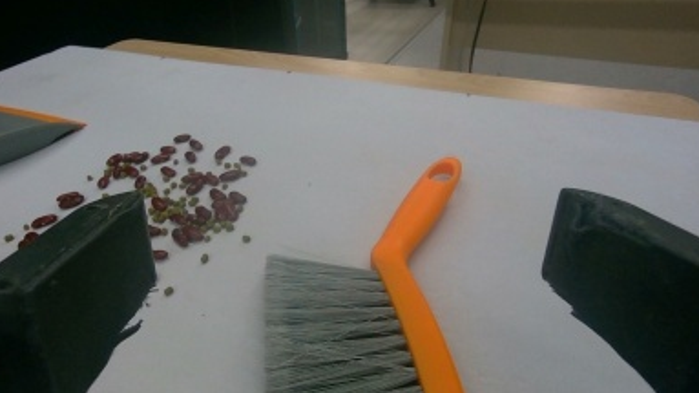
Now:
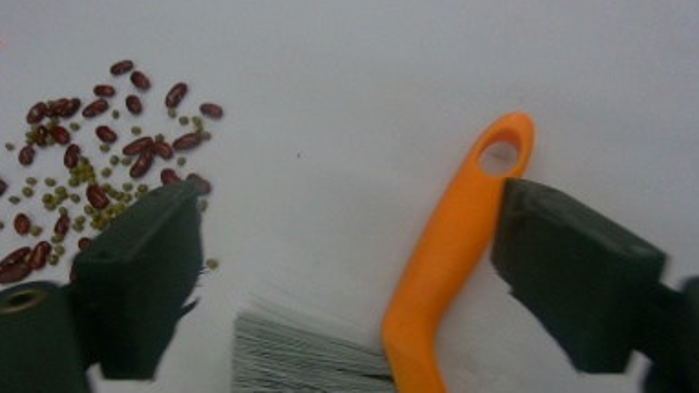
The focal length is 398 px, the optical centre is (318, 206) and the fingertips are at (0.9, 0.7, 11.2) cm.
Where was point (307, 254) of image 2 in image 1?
[317, 233]
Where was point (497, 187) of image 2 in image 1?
[441, 184]
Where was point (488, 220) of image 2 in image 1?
[437, 199]
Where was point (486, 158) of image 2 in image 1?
[434, 178]
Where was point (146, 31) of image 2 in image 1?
[201, 120]
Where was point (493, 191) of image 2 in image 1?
[439, 186]
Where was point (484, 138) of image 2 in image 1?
[432, 167]
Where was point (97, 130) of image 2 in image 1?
[161, 169]
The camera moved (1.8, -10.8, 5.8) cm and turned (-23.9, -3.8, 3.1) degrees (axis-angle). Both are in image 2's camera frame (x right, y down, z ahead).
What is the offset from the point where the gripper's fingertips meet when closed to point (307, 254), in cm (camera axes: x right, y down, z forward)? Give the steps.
Match in image 1: (317, 233)
Lens distortion: small
Corrected for the turn = (317, 233) rotated by (23.9, 3.8, -3.1) degrees = (341, 60)
Shift in y = 60 - 254 = -194 px
Pixels from centre = 60 - 206 = -146 px
Depth = (focal length · move down - pixels from centre · move ahead) / shift = (398 · (-10.8) - (-146) · 5.8) / (-194) = (-4298.4 - (-846.8)) / (-194) = -3451.6 / (-194) = 17.8 cm
Right of the camera = (x - centre x) · depth / focal length = (307 - 318) · 17.8 / 398 = -0.5 cm
Down from the camera = (y - centre y) · depth / focal length = (254 - 206) · 17.8 / 398 = 2.1 cm
From the fingertips = (right, down, depth) - fingertips = (-0.5, 2.1, 17.8) - (0.9, 0.7, 11.2) = (-1.4, 1.4, 6.6) cm
Would closing now pinch that exact spot? no
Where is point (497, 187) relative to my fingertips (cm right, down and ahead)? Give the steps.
Match in image 1: (441, 184)
Lens distortion: small
Corrected for the turn = (441, 184) rotated by (23.9, 3.8, -3.1) degrees = (482, -9)
Shift in y = -9 - 187 = -196 px
Pixels from centre = -9 - 206 = -215 px
Depth = (focal length · move down - pixels from centre · move ahead) / shift = (398 · (-10.8) - (-215) · 5.8) / (-196) = (-4298.4 - (-1247)) / (-196) = -3051.4 / (-196) = 15.6 cm
Right of the camera = (x - centre x) · depth / focal length = (497 - 318) · 15.6 / 398 = 7.0 cm
Down from the camera = (y - centre y) · depth / focal length = (187 - 206) · 15.6 / 398 = -0.7 cm
From the fingertips = (right, down, depth) - fingertips = (7.0, -0.7, 15.6) - (0.9, 0.7, 11.2) = (6.1, -1.4, 4.4) cm
Would closing now pinch that exact spot? no
